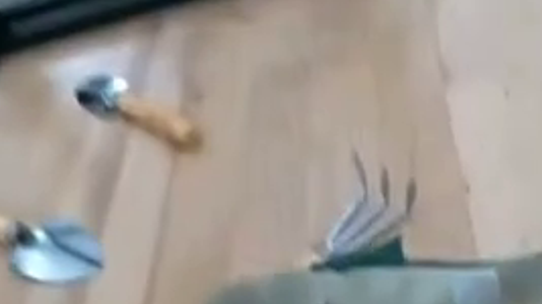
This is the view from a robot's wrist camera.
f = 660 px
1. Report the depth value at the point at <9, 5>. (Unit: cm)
Around 73.2cm
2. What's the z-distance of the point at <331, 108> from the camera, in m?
Around 0.462m
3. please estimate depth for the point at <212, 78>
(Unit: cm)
Around 54.3cm
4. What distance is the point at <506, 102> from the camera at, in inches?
Around 16.0in
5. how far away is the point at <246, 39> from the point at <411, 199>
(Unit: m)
Around 0.250m
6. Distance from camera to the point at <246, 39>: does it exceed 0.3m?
Yes
